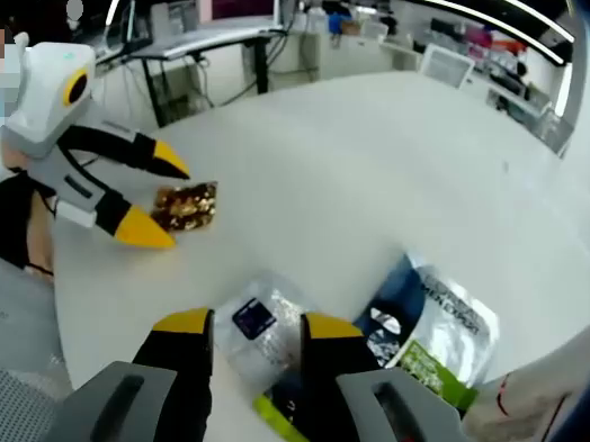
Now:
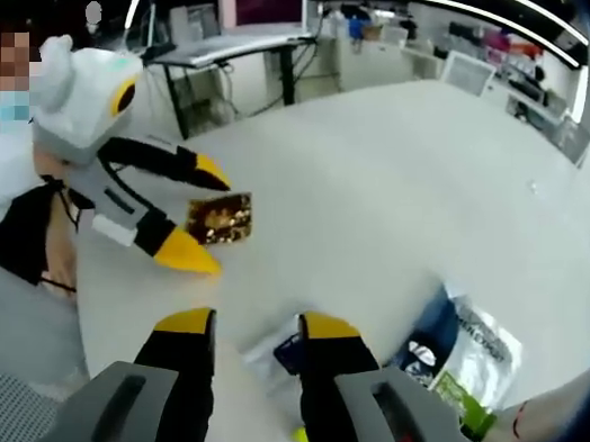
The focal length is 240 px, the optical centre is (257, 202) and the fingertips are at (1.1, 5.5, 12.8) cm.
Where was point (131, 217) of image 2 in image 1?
[89, 200]
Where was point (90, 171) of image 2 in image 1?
[48, 160]
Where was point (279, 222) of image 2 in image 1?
[243, 203]
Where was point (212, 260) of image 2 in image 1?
[174, 237]
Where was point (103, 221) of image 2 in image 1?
[65, 206]
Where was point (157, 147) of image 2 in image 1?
[113, 134]
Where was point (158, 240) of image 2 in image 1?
[116, 220]
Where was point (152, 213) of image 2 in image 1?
[109, 194]
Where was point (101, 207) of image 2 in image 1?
[62, 193]
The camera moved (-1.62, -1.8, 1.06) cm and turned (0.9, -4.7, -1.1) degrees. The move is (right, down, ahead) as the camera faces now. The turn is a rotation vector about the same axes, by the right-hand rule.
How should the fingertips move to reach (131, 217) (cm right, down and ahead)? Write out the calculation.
In image 1: (89, 200)
Lens distortion: too large to triangulate
Depth ≈ 14.6 cm
Right of the camera ≈ -8.6 cm
Down from the camera ≈ 1.0 cm
From the fingertips = (right, down, depth) − fingertips = (-8.6, 1.0, 14.6) − (1.1, 5.5, 12.8) = (-9.7, -4.5, 1.8) cm
Is that point where the fingertips would close? no
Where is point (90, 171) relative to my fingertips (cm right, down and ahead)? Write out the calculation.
In image 1: (48, 160)
Lens distortion: too large to triangulate
Depth ≈ 13.6 cm
Right of the camera ≈ -11.6 cm
Down from the camera ≈ -2.2 cm
From the fingertips = (right, down, depth) − fingertips = (-11.6, -2.2, 13.6) − (1.1, 5.5, 12.8) = (-12.7, -7.7, 0.8) cm
Is that point where the fingertips would close? no
